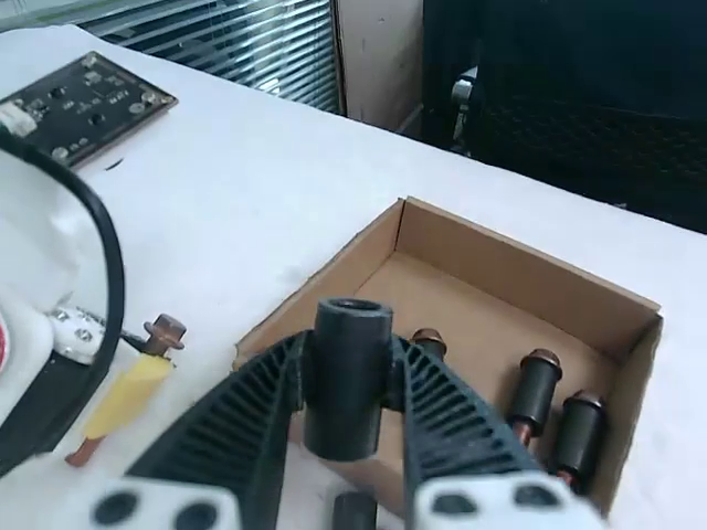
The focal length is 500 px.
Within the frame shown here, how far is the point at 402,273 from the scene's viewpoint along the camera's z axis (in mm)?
312

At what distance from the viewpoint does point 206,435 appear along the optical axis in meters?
0.09

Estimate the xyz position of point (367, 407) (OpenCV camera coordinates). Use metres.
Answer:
(0.001, 0.035, 0.123)

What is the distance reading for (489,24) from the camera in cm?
62.9

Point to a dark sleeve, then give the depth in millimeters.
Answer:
(347, 387), 120 millimeters

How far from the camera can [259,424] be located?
9.4 cm

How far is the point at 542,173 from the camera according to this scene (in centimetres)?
71.2

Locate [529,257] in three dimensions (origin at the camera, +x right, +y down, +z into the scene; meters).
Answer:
(0.090, -0.004, 0.272)

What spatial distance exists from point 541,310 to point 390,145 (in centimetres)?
22.2

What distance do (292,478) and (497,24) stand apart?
1.956ft

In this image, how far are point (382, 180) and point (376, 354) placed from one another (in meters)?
0.30

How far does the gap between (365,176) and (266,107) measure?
0.15 metres

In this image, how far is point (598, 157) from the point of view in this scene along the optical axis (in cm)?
66.3

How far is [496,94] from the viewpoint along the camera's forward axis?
0.68 meters

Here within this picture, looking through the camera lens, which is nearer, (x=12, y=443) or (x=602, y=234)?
(x=12, y=443)

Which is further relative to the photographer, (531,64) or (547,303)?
(531,64)

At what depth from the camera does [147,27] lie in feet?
2.49

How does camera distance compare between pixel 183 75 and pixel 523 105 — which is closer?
pixel 183 75
